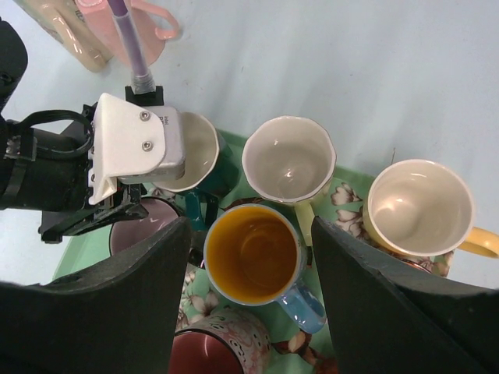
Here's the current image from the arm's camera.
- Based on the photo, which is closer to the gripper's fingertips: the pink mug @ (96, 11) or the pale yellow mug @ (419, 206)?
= pale yellow mug
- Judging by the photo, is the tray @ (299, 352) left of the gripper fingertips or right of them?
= right
